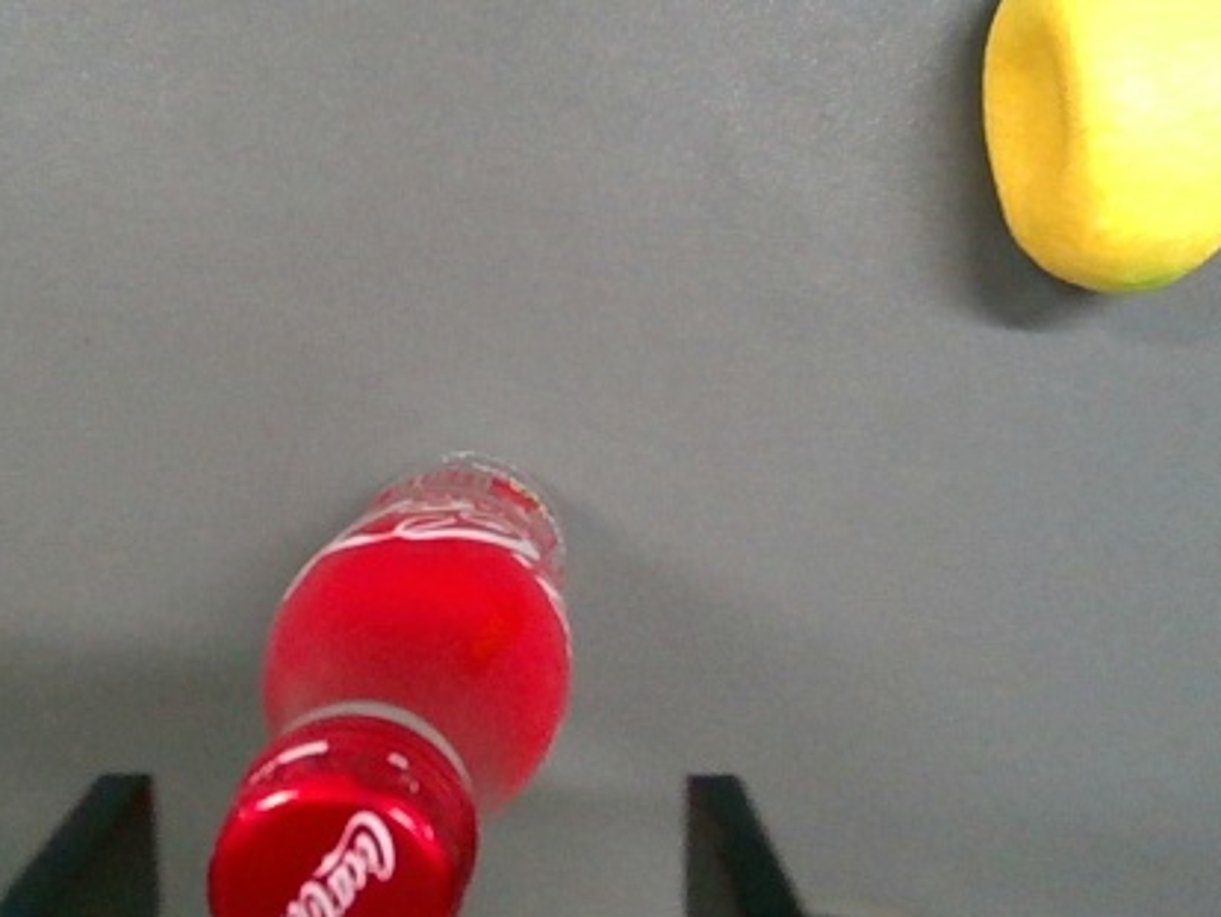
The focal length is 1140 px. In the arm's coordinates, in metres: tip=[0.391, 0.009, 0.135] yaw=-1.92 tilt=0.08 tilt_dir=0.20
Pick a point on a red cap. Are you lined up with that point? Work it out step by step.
Red cap: pixel (343, 865)
Going straight down, the gripper lands at: (406, 815)
Gap right in the image ≈ 0.000 m
Gap up in the image ≈ 0.013 m (as if seen from straight overhead; perspective puts the point's pixel below the landing spot)
Image right, in the arm's axes = (cos(yaw), sin(yaw)) = (cos(-1.92), sin(-1.92)) = (-0.342, -0.940)
Image up, in the arm's axes = (-sin(yaw), cos(yaw)) = (0.940, -0.342)
Move = gap right × image right + gap up × image up = 0.000 × (-0.342, -0.940) + 0.013 × (0.940, -0.342) = (0.012, -0.004) m
Goal = tip + move = (0.391, 0.009) + (0.012, -0.004) = (0.403, 0.005) m
Distance to move = √(0.012² + (-0.004)²) = 0.013 m
Lined up (within 0.02 m)? 0.013 < 0.02, so yes
